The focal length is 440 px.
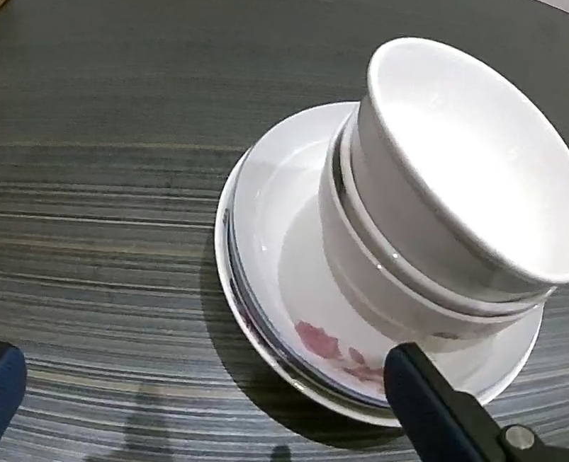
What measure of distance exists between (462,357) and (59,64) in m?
0.370

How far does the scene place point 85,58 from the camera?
329mm

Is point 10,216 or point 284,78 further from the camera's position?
point 284,78

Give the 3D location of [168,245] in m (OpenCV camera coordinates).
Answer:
(-0.067, 0.009, 0.245)

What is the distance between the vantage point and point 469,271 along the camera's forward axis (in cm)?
13.4

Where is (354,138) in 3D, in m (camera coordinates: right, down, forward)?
(0.027, -0.035, 0.163)

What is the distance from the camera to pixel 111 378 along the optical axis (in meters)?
0.200

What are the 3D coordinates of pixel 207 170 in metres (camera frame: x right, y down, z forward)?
(-0.049, -0.039, 0.279)

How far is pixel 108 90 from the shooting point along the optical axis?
0.309m

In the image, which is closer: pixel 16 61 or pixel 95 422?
pixel 95 422

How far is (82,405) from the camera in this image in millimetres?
189

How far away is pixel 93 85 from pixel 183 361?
0.762 feet

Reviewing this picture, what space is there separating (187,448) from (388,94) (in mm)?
180

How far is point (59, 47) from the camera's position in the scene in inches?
13.15

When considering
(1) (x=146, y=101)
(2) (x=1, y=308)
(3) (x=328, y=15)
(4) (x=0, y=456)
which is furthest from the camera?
(3) (x=328, y=15)

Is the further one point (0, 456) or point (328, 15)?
point (328, 15)

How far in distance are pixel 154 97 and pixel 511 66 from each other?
1.257 feet

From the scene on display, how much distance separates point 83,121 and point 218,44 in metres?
0.141

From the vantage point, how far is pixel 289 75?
34.4cm

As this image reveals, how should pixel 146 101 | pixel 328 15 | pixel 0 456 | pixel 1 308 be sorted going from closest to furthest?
pixel 0 456 < pixel 1 308 < pixel 146 101 < pixel 328 15

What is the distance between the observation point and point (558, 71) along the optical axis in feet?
1.447

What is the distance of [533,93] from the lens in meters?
0.399

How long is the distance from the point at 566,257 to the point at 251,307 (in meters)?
0.132
